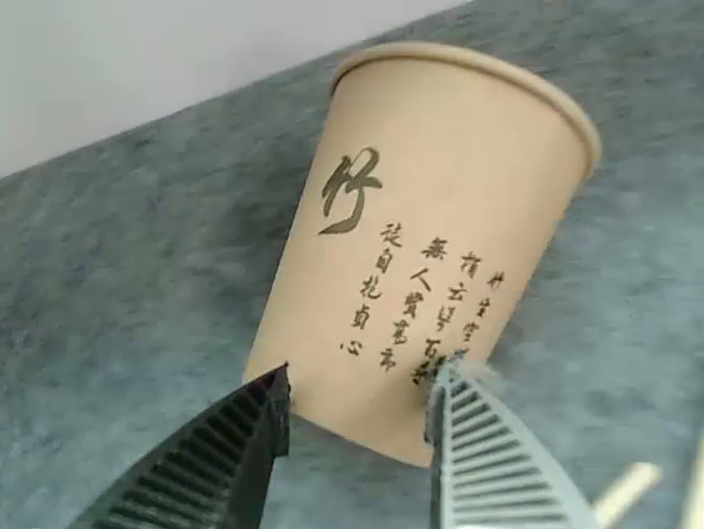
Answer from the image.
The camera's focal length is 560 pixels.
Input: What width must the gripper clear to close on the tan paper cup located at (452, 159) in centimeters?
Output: 6.0 cm
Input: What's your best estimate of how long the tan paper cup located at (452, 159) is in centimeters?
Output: 9.1 cm
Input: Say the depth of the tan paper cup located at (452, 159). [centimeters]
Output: 12.4 cm
